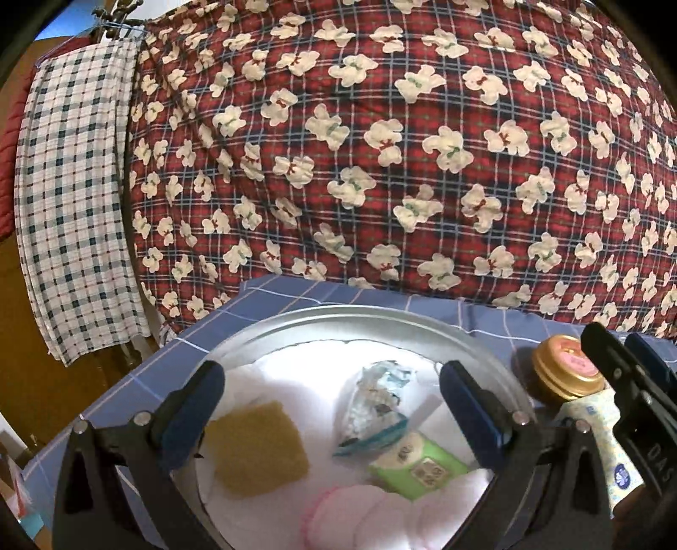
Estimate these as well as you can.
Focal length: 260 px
Would pixel (372, 437) be more than 0.1m from the camera in this shot? -> Yes
Range to pixel (301, 370), in metres? Digits only. -> 0.26
need distance pixel (304, 358) to pixel (372, 437)
In metres, please. Digits only. -> 0.13
